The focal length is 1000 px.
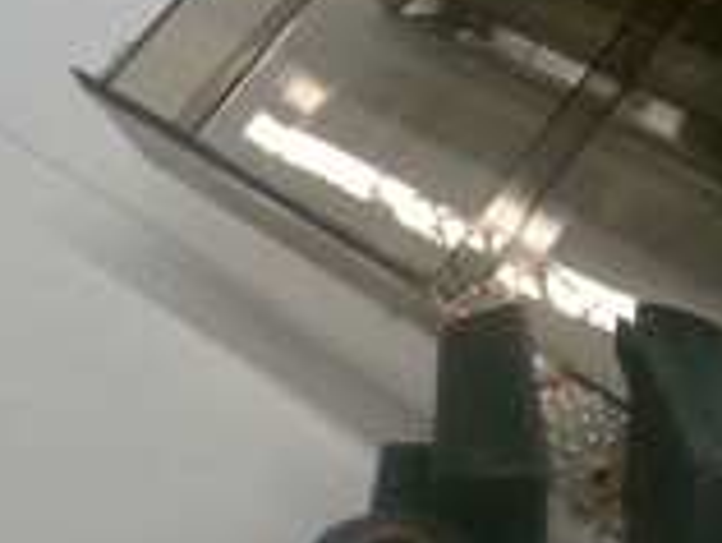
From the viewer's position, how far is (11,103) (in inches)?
10.95

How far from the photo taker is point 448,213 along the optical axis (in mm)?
232

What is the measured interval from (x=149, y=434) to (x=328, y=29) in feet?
0.378

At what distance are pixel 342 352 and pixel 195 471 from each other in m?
0.040

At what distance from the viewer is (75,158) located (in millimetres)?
264

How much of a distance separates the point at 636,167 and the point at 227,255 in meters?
0.097

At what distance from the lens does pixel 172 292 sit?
237 millimetres

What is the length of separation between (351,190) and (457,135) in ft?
0.094

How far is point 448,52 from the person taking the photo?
0.838ft

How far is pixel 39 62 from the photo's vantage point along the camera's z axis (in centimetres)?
28.4

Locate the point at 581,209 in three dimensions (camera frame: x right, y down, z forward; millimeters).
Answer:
(51, -14, 224)

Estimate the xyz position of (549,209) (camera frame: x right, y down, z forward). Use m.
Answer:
(0.044, -0.014, 0.226)

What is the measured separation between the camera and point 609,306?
211 mm

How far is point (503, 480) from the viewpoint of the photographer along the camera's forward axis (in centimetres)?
7.3

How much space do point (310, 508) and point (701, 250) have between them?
100 mm

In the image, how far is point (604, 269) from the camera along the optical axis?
21.6 centimetres

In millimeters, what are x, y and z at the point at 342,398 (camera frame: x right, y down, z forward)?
(-3, 27, 214)

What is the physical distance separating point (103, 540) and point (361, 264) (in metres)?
0.087
